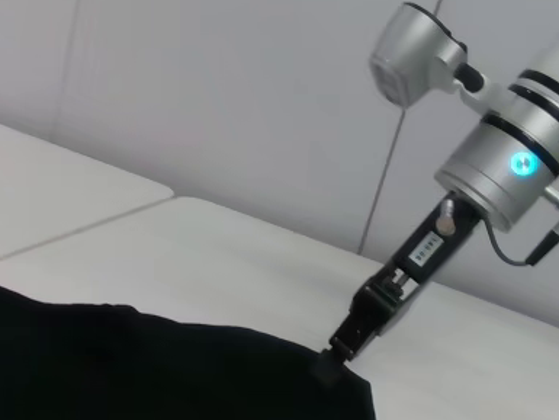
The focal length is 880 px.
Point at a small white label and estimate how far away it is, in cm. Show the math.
Pixel: (430, 243)
Opposite edges: (414, 262), (438, 235)
Span in pixels = sqrt((438 - 414)**2 + (262 - 235)**2) = 36 px
Real span ~ 2.0 cm
Distance = focal length * real span / span in pixels = 880 * 2.0 / 36 = 48.9 cm
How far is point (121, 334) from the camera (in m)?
0.535
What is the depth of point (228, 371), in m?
0.535
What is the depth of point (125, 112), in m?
0.917
